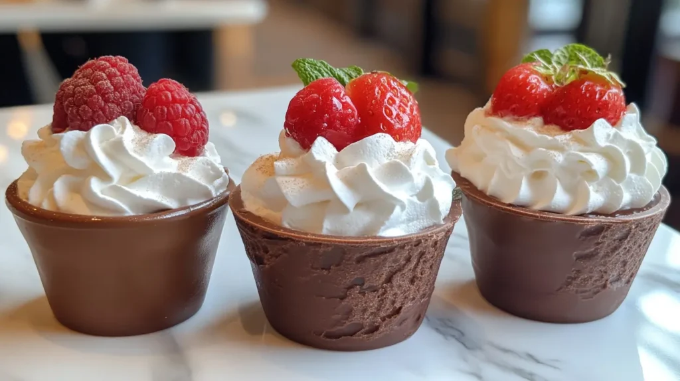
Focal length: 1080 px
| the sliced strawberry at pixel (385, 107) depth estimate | 292 mm |
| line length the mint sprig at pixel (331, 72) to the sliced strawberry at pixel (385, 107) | 25 mm |
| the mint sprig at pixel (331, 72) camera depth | 309 mm |
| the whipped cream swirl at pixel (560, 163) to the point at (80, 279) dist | 138 mm |
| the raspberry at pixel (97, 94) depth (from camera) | 295 mm |
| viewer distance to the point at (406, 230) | 286 mm |
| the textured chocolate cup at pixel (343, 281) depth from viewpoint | 287 mm |
